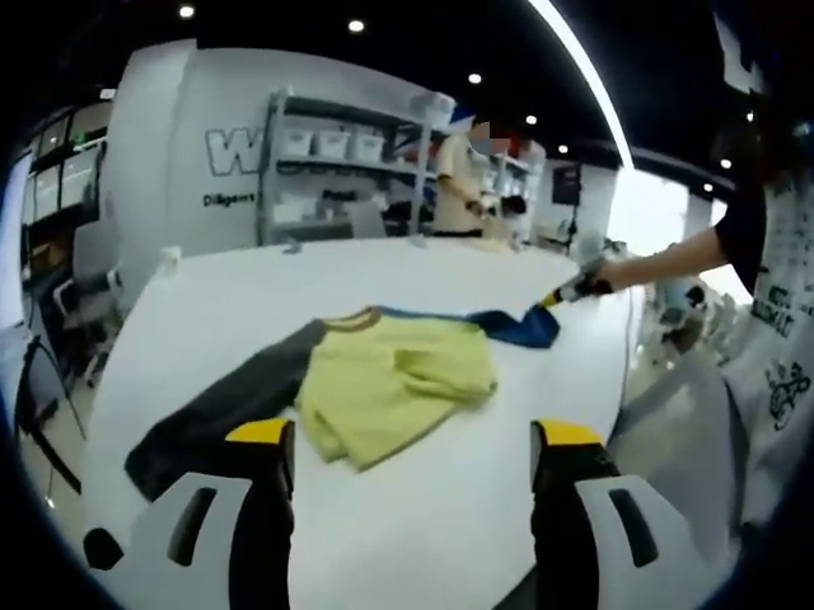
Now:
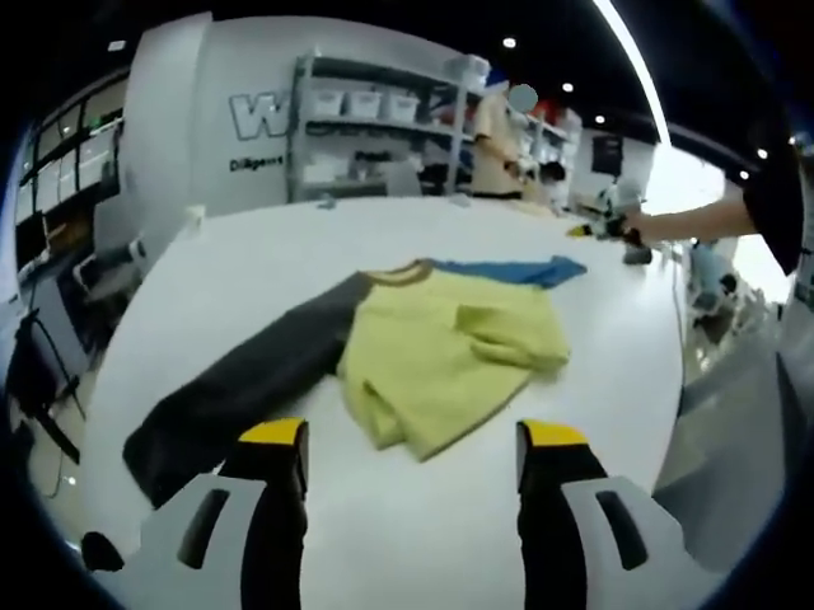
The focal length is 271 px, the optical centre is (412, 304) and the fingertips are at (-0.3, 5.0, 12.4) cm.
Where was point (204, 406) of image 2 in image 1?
[192, 428]
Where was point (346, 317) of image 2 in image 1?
[303, 359]
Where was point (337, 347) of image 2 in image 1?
[295, 384]
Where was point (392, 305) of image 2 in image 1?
[340, 349]
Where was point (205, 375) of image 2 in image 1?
[191, 404]
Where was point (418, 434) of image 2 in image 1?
[356, 452]
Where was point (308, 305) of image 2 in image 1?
[273, 348]
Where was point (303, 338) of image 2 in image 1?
[268, 376]
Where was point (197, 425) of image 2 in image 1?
[187, 443]
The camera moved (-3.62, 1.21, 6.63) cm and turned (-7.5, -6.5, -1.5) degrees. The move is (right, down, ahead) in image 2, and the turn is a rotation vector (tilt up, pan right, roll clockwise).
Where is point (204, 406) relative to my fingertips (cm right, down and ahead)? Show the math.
Match in image 1: (192, 428)
Lens distortion: too large to triangulate
Depth ≈ 16.4 cm
Right of the camera ≈ -17.4 cm
Down from the camera ≈ 8.5 cm
From the fingertips = (right, down, depth) - fingertips = (-17.4, 8.5, 16.4) - (-0.3, 5.0, 12.4) = (-17.1, 3.5, 4.0) cm
Would closing now pinch that exact spot? no
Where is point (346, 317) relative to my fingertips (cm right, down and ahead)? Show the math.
Match in image 1: (303, 359)
Lens distortion: small
With the camera's turn undone = (303, 359) rotated by (7.5, 6.5, 1.5) degrees = (338, 319)
Shift in x = 338 - 346 = -8 px, too small to triangulate
Depth ≈ 31.6 cm
Right of the camera ≈ -7.9 cm
Down from the camera ≈ 1.5 cm
From the fingertips = (right, down, depth) - fingertips = (-7.9, 1.5, 31.6) - (-0.3, 5.0, 12.4) = (-7.6, -3.5, 19.2) cm
Would closing now pinch that exact spot? no
